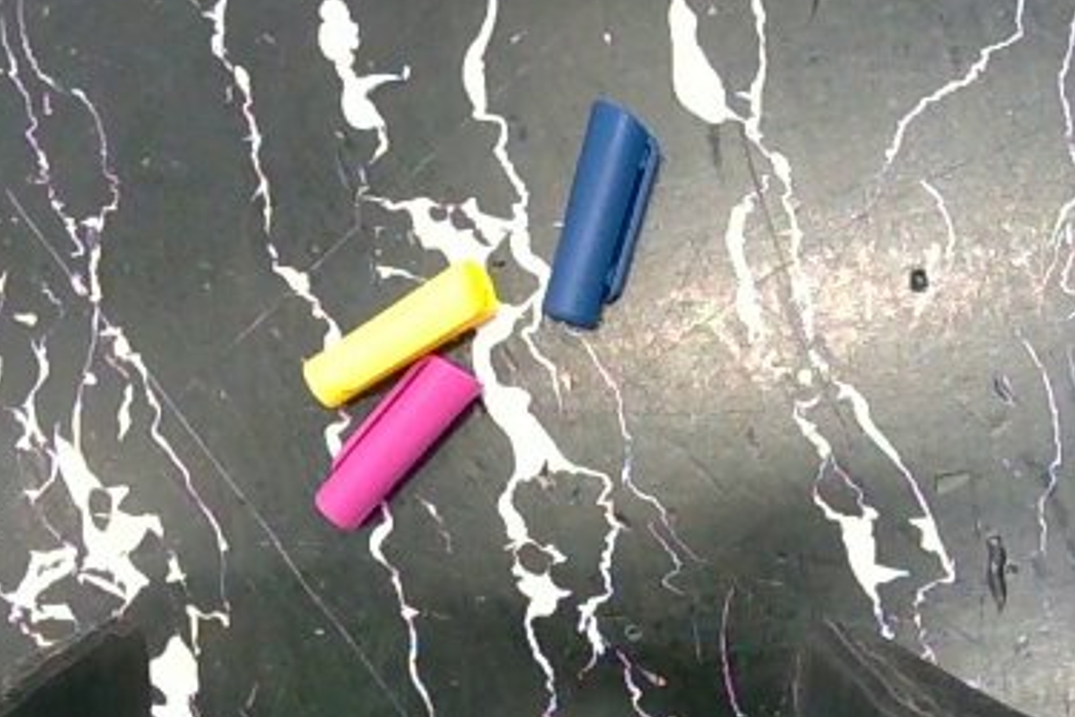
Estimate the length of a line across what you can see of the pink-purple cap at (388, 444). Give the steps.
Real span ≈ 4.1 cm
Opposite edges: (325, 515), (457, 367)
Apparent span = √((457 - 325)² + (515 - 367)²) = 198 px
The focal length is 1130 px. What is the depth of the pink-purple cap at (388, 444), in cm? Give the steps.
Distance = focal length · real span / apparent span = 1130 · 4.1 / 198 = 23.4 cm
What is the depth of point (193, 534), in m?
0.249
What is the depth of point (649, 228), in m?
0.225
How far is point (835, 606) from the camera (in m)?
0.223
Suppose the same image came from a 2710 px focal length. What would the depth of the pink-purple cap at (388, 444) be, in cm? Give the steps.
Distance = focal length · real span / apparent span = 2710 · 4.1 / 198 = 56.1 cm
